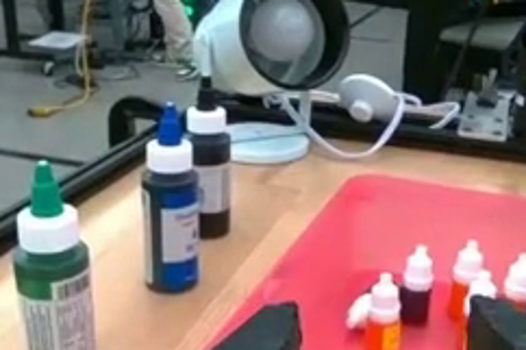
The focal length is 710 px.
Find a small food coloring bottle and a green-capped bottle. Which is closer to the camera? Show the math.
Small food coloring bottle: pixel (381, 329), depth ≈ 38.1 cm
Green-capped bottle: pixel (53, 253), depth ≈ 31.9 cm
Compare the depths: 31.9 < 38.1
Closer to the camera: green-capped bottle
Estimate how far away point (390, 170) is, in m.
0.675
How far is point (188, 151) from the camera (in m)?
0.425
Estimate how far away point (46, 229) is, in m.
0.316
